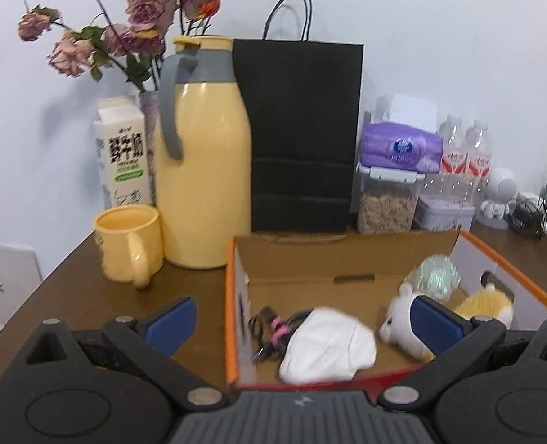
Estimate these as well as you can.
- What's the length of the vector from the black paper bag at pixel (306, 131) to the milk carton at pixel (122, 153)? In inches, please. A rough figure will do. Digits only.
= 12
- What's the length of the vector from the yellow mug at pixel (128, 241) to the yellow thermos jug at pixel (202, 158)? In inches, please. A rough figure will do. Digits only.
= 5
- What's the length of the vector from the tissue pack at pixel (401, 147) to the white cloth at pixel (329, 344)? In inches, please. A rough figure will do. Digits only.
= 14
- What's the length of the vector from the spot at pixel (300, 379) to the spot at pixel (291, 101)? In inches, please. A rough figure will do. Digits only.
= 16
